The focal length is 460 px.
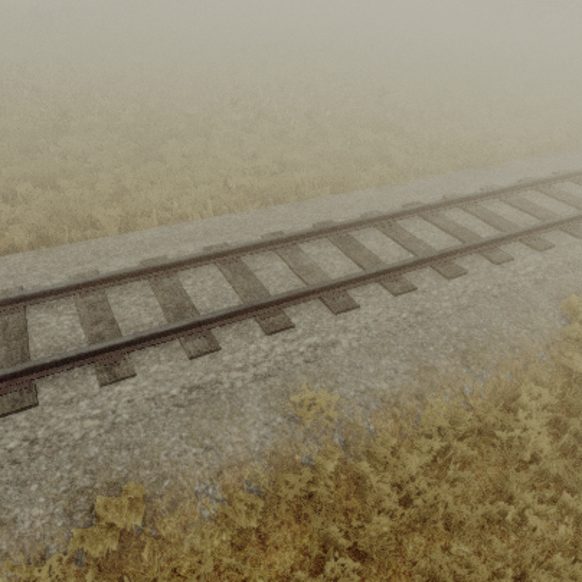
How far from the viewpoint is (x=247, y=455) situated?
488cm

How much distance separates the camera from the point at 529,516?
466cm

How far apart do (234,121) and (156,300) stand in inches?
391

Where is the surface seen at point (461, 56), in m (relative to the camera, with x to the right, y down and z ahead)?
(9.60, -13.12, 26.84)

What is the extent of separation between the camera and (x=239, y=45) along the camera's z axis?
26932 millimetres

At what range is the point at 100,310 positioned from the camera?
6378 mm

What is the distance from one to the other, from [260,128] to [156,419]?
11.0m

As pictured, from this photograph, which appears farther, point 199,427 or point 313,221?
point 313,221

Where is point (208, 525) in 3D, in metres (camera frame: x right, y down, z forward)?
(-0.84, 2.37, 4.53)

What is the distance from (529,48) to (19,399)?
3305cm

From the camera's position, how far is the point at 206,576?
153 inches

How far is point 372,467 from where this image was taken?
5060mm

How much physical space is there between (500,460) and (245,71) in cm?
1991

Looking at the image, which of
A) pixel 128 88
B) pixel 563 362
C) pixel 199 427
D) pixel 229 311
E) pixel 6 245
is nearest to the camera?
pixel 199 427

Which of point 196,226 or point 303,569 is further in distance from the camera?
point 196,226

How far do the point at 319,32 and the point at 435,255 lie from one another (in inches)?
1170

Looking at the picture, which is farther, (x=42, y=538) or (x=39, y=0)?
(x=39, y=0)

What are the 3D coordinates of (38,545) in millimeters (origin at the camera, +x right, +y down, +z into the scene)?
(-2291, 2307, 4025)

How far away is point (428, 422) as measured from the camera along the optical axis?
18.1 feet

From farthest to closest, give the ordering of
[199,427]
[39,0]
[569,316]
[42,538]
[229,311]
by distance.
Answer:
[39,0], [569,316], [229,311], [199,427], [42,538]

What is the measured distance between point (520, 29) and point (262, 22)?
19756 mm
